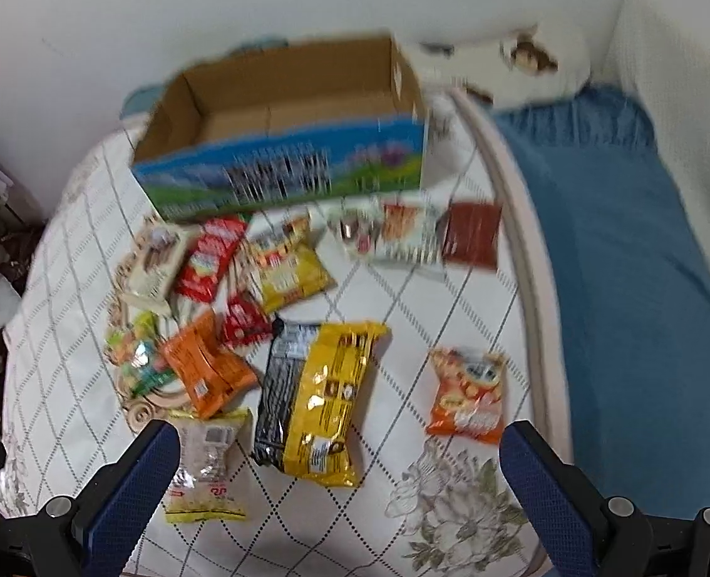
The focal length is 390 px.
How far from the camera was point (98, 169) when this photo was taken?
54.4 cm

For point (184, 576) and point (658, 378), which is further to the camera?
point (658, 378)

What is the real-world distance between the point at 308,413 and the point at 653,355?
2.297ft

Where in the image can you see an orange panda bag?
(468, 395)

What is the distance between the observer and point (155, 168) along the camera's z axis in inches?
13.99

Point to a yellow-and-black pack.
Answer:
[320, 395]

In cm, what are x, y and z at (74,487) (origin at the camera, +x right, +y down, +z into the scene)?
(-33.2, 23.2, 32.4)

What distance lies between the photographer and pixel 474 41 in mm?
1068

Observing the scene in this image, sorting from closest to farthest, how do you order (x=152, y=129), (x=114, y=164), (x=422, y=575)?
(x=422, y=575), (x=152, y=129), (x=114, y=164)

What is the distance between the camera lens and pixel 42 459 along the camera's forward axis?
33.1 cm

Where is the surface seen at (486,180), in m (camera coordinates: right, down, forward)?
(0.159, -0.131, 0.438)

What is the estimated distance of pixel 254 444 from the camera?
33.9 centimetres

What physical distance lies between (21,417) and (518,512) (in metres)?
0.609

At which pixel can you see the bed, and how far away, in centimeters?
(468, 520), 30.4 centimeters

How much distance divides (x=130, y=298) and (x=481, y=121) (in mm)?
529

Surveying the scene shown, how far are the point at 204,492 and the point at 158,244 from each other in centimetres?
29.1

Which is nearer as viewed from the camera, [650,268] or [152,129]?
[152,129]

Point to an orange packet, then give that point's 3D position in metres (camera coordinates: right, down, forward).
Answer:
(208, 370), at (-0.144, 0.079, 0.357)

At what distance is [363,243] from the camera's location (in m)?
0.406

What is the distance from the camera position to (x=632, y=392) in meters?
0.576

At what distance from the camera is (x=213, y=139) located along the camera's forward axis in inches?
20.44

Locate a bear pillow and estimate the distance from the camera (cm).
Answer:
(530, 57), 92.2 cm

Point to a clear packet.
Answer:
(208, 467)
